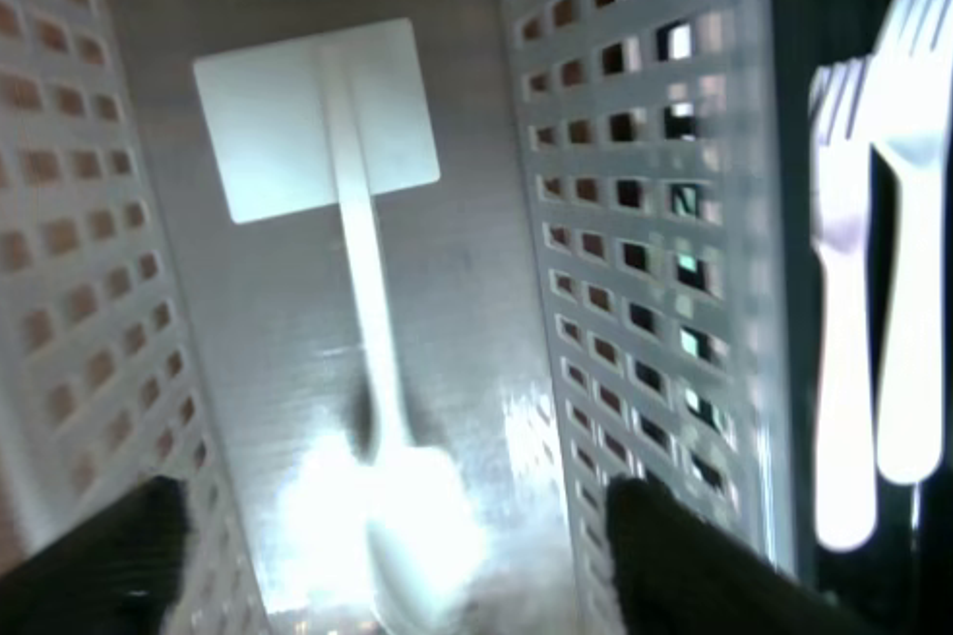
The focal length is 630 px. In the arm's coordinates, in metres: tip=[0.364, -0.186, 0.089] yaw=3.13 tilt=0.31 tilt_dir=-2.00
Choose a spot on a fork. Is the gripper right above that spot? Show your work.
Fork: pixel (839, 142)
Going straight down, the gripper lands at: (345, 351)
Offset right in the image: about 0.142 m
Offset up in the image: about 0.063 m
Image right, in the arm's axes = (cos(yaw), sin(yaw)) = (cos(3.13), sin(3.13)) = (-1.000, 0.012)
Image up, in the arm's axes = (-sin(yaw), cos(yaw)) = (-0.012, -1.000)
Move = offset right * image right + offset up * image up = 0.142 * (-1.000, 0.012) + 0.063 * (-0.012, -1.000) = (-0.143, -0.061) m
Goal = tip + move = (0.364, -0.186) + (-0.143, -0.061) = (0.221, -0.247) m
Distance to move = sqrt((-0.143)^2 + (-0.061)^2) = 0.155 m
Lined up (within 0.02 m)? 0.155 >= 0.02, so no
